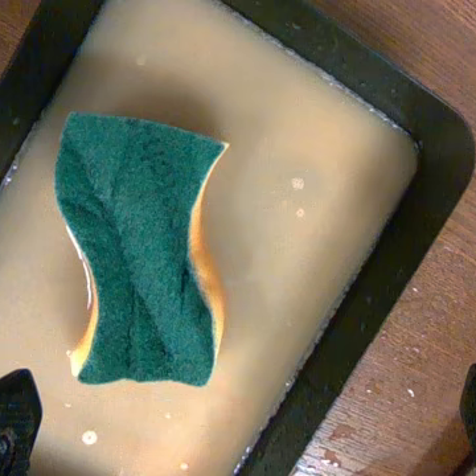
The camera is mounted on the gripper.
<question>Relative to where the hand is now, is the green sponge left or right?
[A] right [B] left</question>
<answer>[B] left</answer>
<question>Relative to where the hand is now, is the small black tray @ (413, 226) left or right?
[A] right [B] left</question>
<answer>[A] right</answer>
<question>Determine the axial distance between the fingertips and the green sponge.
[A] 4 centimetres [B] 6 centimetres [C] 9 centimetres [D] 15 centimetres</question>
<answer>[C] 9 centimetres</answer>
